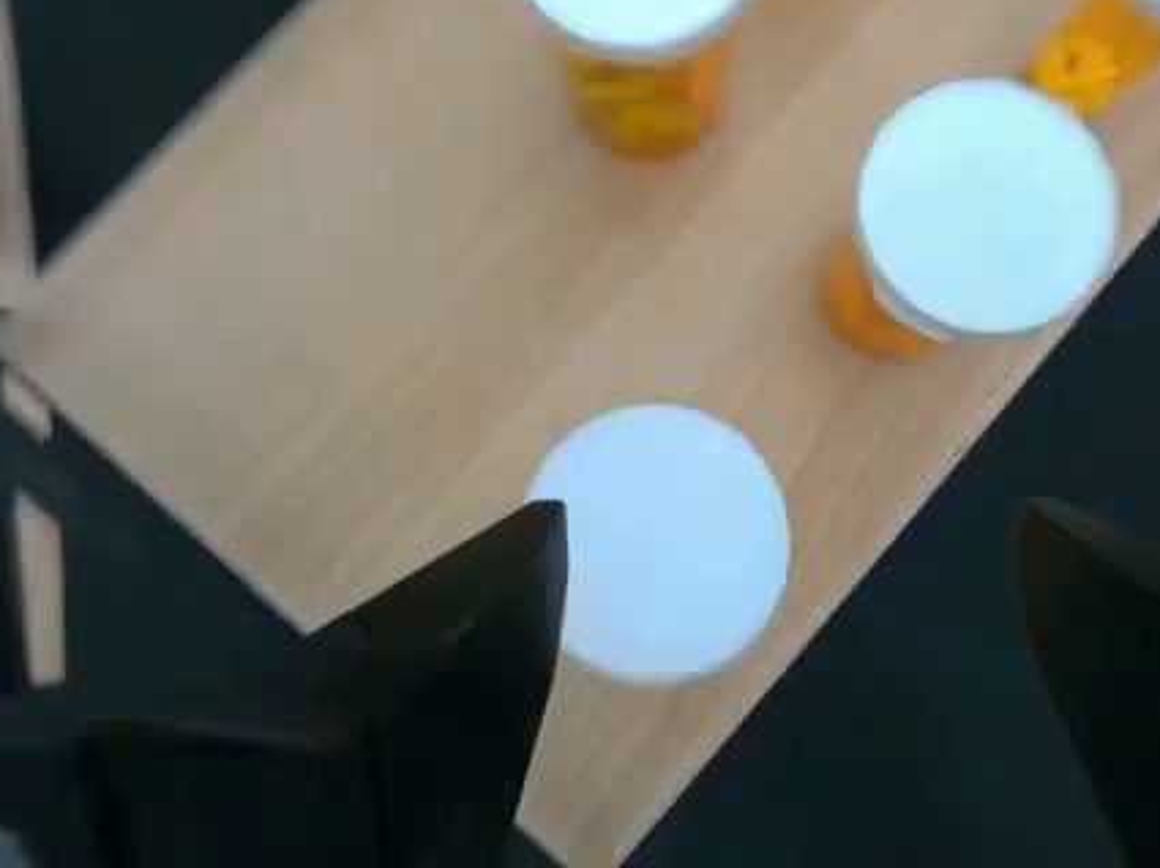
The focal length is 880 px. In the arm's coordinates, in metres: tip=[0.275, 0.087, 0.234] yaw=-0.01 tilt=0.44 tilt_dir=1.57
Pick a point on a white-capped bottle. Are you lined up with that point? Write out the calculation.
White-capped bottle: at (659, 541)
Going straight down, the gripper lands at: (768, 511)
Offset right in the image ≈ -0.018 m
Offset up in the image ≈ -0.004 m
Image right, in the arm's axes = (cos(yaw), sin(yaw)) = (cos(-0.01), sin(-0.01)) = (1.000, -0.010)
Image up, in the arm's axes = (-sin(yaw), cos(yaw)) = (0.010, 1.000)
Move = offset right × image right + offset up × image up = -0.018 × (1.000, -0.010) + (-0.004) × (0.010, 1.000) = (-0.018, -0.004) m
New position = tip + move = (0.275, 0.087) + (-0.018, -0.004) = (0.257, 0.083) m
Length of the move = √((-0.018)² + (-0.004)²) = 0.018 m
Lined up (within 0.02 m)? 0.018 < 0.02, so yes
